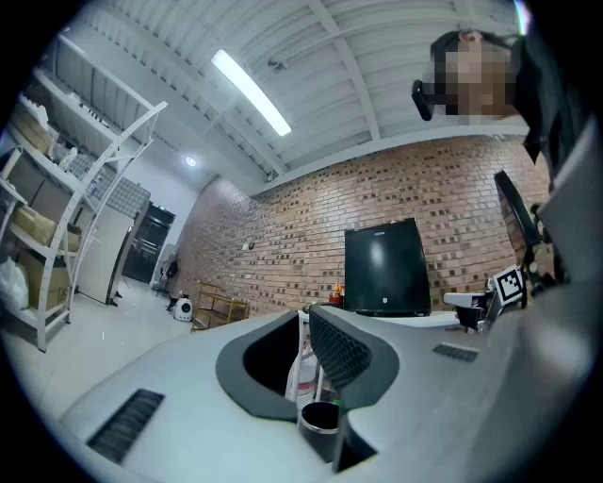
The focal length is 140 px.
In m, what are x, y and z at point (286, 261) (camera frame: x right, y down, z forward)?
(-0.172, 0.242, 1.485)

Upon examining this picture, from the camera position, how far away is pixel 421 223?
95.0cm

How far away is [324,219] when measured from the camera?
1.463 m

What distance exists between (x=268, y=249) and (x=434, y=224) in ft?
5.592

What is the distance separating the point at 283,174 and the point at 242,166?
694mm

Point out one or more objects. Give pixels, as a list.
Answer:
- black bin [320,414]

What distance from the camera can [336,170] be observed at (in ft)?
5.506

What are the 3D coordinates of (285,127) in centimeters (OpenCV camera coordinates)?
(-19.8, -127.7, 138.6)

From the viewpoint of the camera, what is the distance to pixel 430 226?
902 mm

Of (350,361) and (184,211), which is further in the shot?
(184,211)

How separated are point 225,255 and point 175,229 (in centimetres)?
419.8

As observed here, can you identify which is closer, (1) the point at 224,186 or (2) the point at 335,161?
(2) the point at 335,161

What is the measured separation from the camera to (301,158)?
2215 millimetres

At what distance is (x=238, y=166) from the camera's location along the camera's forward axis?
204.0cm

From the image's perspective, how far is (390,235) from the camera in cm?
67.9

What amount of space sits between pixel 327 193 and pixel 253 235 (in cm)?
116.2

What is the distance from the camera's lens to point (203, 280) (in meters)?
2.287

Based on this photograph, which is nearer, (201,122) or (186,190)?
(201,122)
